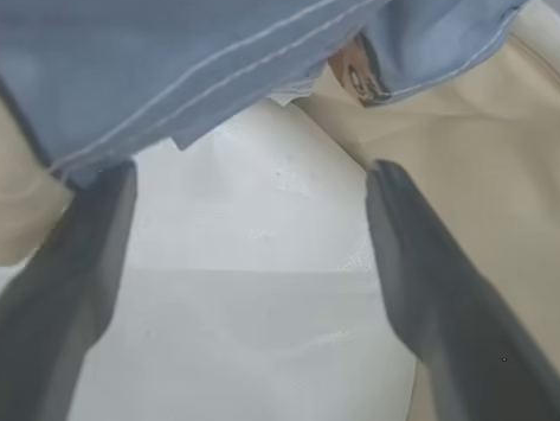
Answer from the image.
closer: point x=422, y=242 or point x=191, y=163	point x=422, y=242
real distance point x=191, y=163 to point x=454, y=199	0.108 m
extra depth of point x=454, y=199 over point x=491, y=108	0.037 m
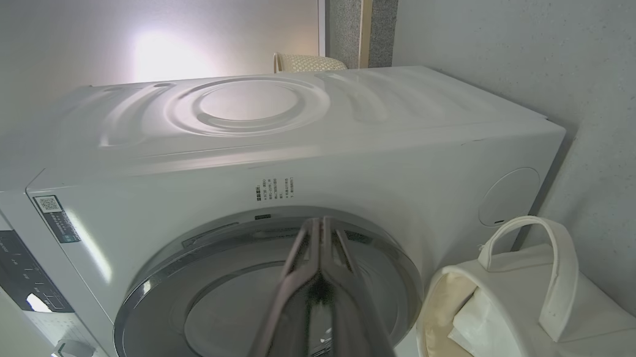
closer: point x=431, y=309 or point x=213, y=166	point x=213, y=166
real distance point x=492, y=273 to point x=309, y=137	0.310 m
extra depth of point x=491, y=38 over point x=194, y=118	0.147 m
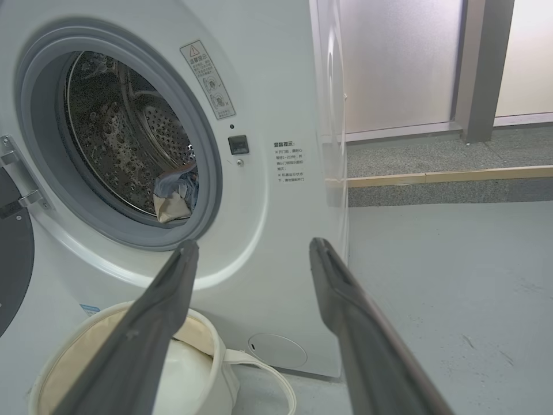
closer: the door located at x=2, y=230 or the floor located at x=491, y=288	the door
real distance the clothes located at x=177, y=193 to the door located at x=2, y=230	0.298 m
extra depth of point x=519, y=324 over point x=39, y=216	0.103 m
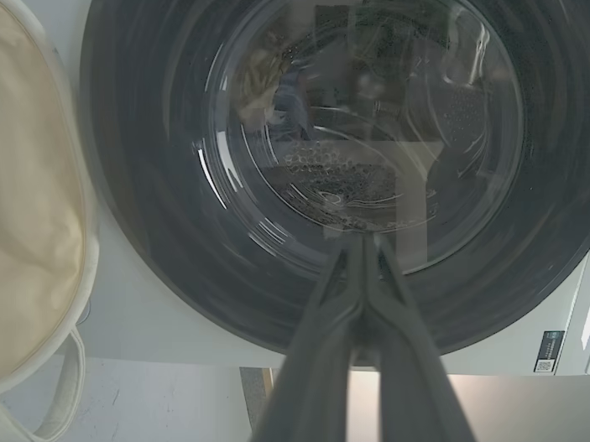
closer: point x=106, y=371 or the door located at x=173, y=116	the door located at x=173, y=116
real distance the door located at x=173, y=116 to point x=202, y=257	0.146 m
extra depth of point x=199, y=384 over point x=123, y=298	0.713 m
